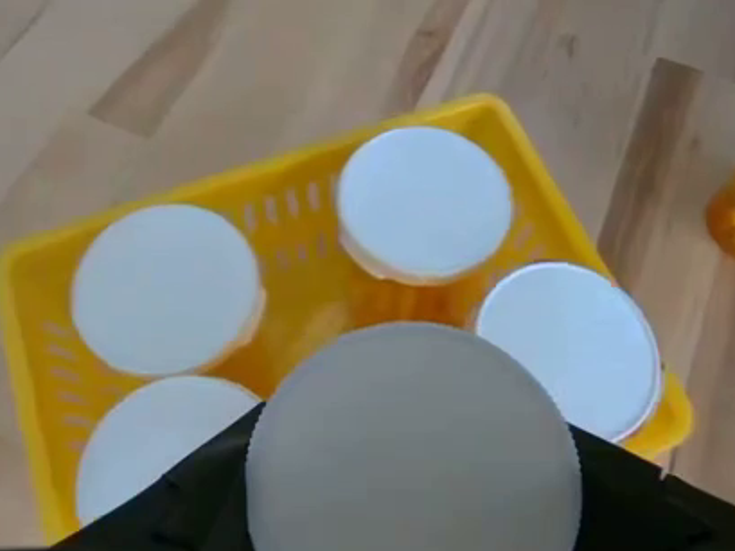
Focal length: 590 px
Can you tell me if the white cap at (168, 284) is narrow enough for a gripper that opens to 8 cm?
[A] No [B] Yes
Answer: [B]
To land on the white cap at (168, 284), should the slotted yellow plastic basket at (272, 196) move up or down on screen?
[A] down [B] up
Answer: [A]
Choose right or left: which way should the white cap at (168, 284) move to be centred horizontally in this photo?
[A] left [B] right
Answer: [B]
